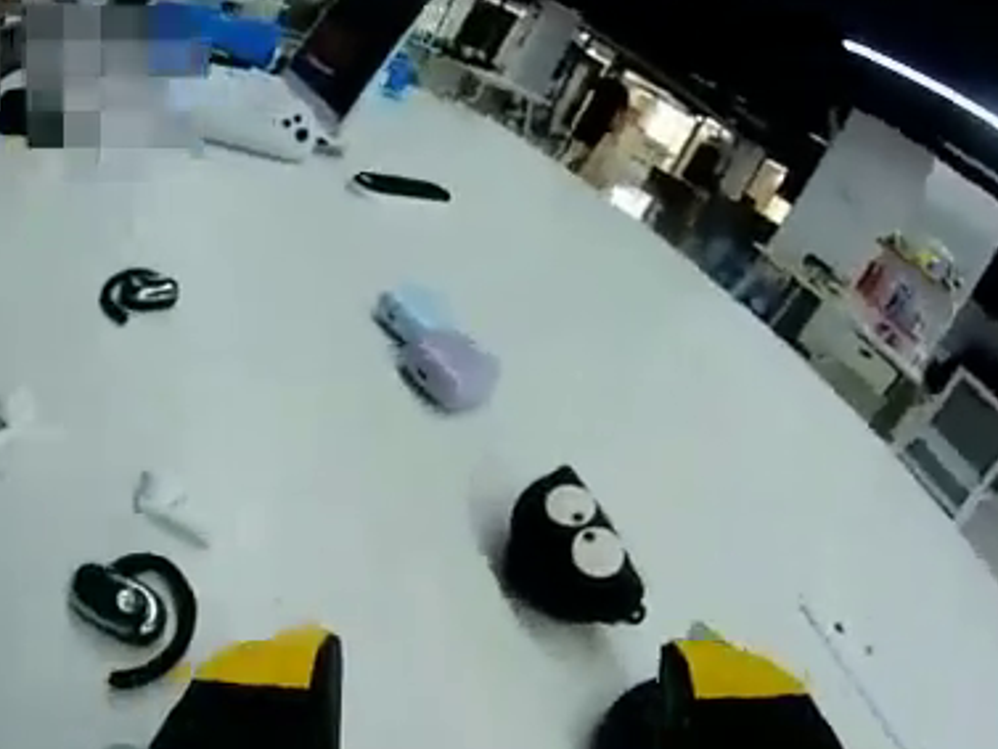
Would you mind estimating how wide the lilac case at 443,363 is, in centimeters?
~5.0 cm.
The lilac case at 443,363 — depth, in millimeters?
~298 mm.
